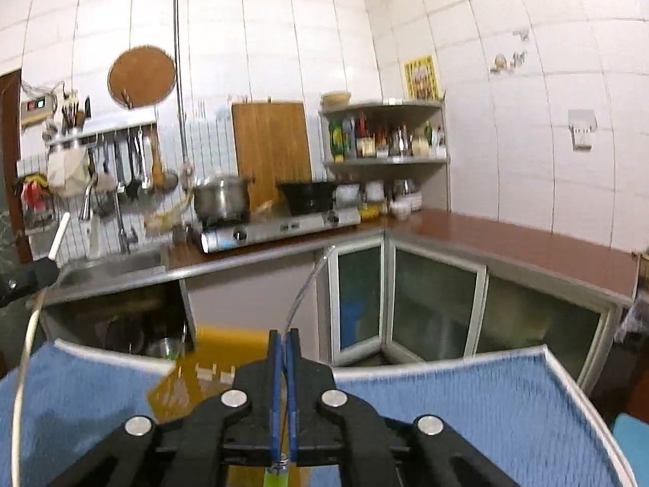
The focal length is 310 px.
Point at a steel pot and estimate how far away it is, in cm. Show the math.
Position in the image: (223, 198)
Endpoints: (193, 204), (248, 195)
Size in pixels = √((248 − 193)² + (204 − 195)²) = 56 px
True size ≈ 23.6 cm
Distance from the camera = focal length × true size ÷ size in pixels = 310 × 23.6 ÷ 56 = 130.6 cm
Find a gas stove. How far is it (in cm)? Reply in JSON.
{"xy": [280, 231], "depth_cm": 123.3}
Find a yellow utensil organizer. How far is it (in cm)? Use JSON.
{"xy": [205, 369], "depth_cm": 31.5}
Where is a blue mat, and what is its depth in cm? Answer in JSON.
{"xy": [457, 409], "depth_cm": 33.6}
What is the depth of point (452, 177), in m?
1.529
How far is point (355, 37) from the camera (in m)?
1.694
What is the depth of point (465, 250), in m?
0.947
